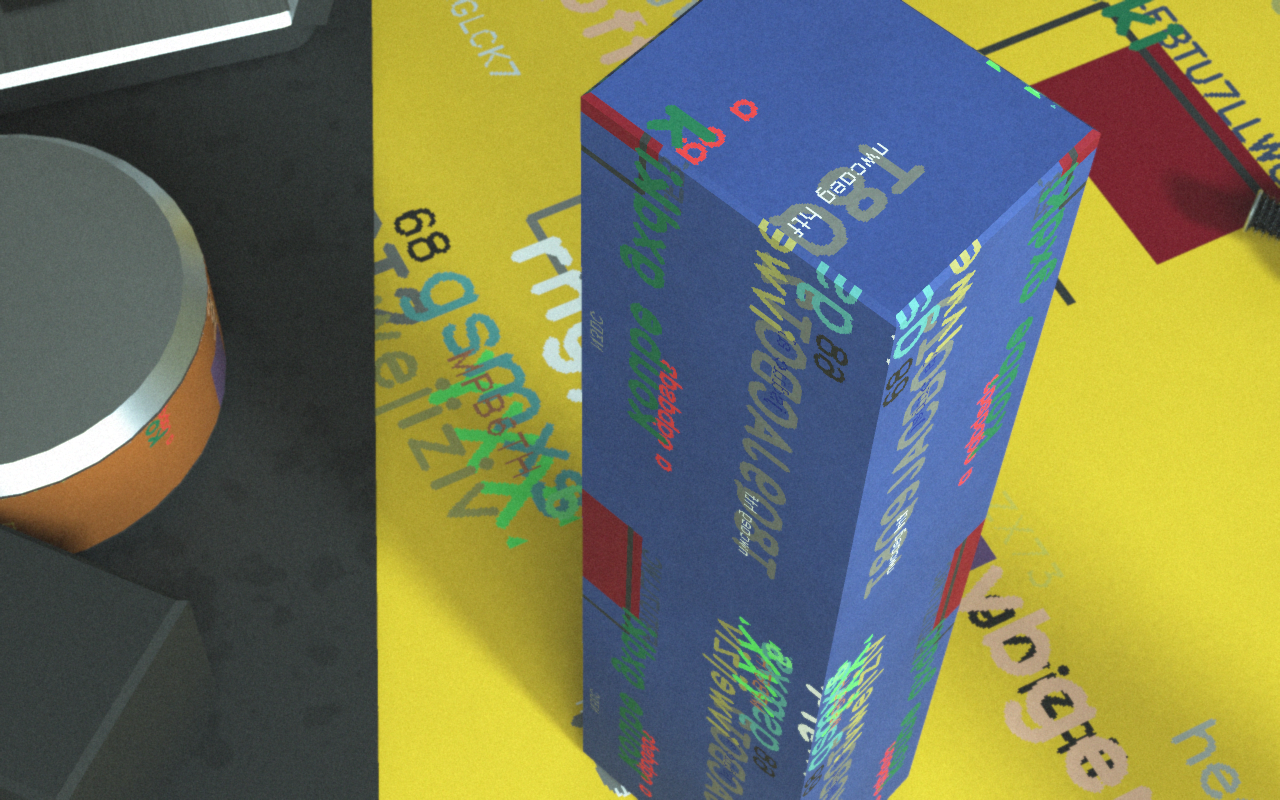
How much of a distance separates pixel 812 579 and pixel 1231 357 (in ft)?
0.65

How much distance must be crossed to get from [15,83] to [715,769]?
22.6 cm

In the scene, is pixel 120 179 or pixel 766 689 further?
pixel 120 179

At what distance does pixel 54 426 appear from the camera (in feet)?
1.36

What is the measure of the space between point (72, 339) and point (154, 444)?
25 millimetres

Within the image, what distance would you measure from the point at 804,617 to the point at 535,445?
0.501ft

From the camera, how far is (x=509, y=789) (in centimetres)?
41.7

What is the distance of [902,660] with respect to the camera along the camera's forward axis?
353 millimetres

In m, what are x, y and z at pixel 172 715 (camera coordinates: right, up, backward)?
(-0.083, -0.056, -0.401)

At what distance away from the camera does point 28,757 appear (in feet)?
1.22

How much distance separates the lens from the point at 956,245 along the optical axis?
25.2 centimetres

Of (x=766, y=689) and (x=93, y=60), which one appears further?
(x=93, y=60)

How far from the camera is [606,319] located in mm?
296

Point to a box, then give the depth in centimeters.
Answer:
(799, 382), 27.0 centimeters

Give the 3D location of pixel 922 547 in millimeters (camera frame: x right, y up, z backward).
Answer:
(40, -21, -318)

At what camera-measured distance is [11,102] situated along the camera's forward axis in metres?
0.49

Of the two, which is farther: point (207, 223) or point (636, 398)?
point (207, 223)

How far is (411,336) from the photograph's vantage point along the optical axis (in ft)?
1.54
